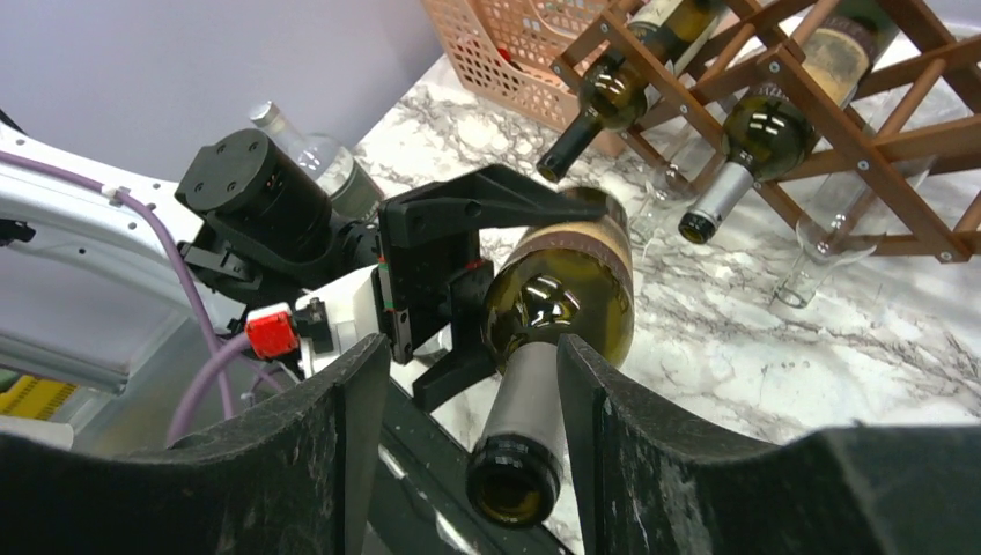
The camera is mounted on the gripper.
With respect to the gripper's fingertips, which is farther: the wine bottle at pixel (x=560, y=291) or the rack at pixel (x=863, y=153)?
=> rack
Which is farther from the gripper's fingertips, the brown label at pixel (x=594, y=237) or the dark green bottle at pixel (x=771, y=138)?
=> dark green bottle
